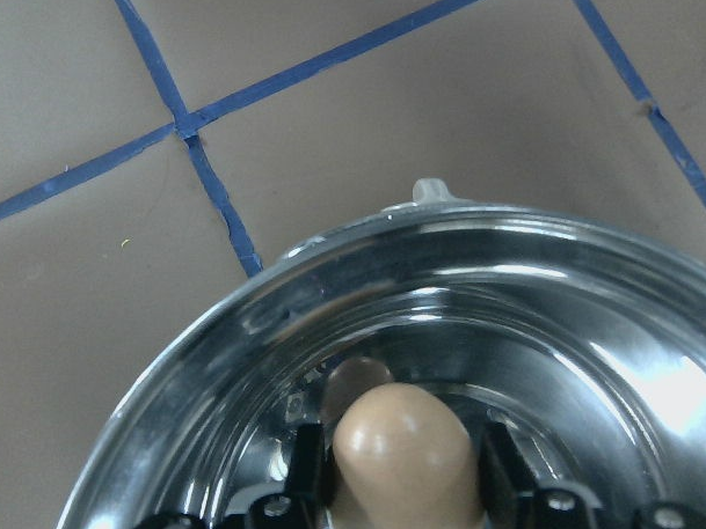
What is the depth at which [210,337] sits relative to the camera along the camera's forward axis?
15.8 centimetres

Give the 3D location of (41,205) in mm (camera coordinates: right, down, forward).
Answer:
(-164, -31, 285)

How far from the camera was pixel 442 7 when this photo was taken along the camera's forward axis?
311 millimetres

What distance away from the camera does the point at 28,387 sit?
26.9 cm

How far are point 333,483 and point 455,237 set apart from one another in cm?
7.9

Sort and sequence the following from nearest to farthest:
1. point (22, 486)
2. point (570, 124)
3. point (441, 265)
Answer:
point (441, 265) < point (22, 486) < point (570, 124)

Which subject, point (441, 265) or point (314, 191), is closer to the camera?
point (441, 265)

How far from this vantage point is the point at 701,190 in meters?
0.297

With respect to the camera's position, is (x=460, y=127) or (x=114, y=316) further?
(x=460, y=127)

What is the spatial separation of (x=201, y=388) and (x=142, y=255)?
0.460 ft

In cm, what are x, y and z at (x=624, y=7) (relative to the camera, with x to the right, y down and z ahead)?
(16.1, -15.3, 31.4)

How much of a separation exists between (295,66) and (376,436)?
0.229 metres

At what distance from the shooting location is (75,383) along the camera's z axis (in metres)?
0.270

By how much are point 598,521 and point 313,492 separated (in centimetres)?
6.0

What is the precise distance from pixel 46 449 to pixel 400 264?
212mm

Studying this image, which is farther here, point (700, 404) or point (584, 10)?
point (584, 10)

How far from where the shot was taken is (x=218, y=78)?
0.299 m

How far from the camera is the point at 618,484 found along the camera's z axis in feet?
0.682

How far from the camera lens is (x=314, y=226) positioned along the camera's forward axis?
0.287m

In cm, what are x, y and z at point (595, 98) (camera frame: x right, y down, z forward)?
(13.9, -9.5, 30.4)

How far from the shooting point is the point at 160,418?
158 millimetres

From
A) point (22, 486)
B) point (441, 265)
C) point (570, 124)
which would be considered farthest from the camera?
point (570, 124)
